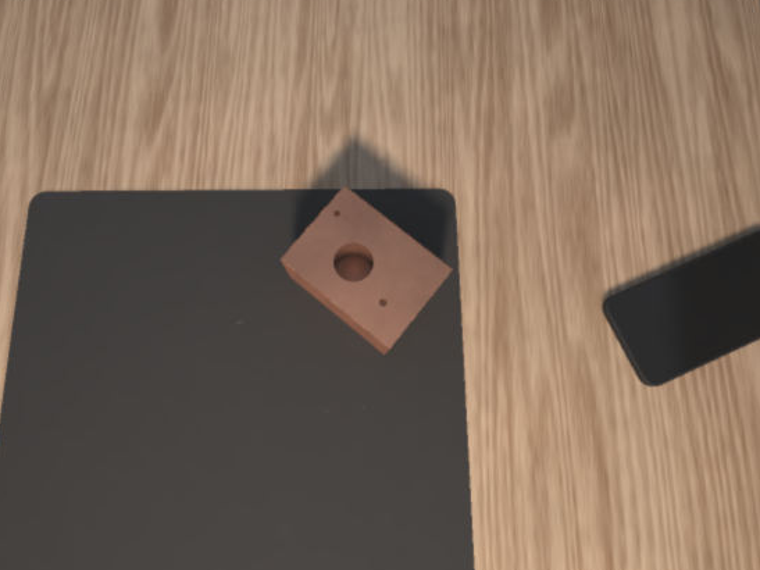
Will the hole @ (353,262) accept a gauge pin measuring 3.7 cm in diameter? nope
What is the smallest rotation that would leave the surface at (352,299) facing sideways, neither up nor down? approx. 90 degrees
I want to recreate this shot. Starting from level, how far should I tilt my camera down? approx. 79 degrees
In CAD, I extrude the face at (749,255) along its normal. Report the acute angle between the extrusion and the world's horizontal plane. approx. 90 degrees
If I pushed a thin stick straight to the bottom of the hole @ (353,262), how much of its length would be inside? approx. 3.6 cm
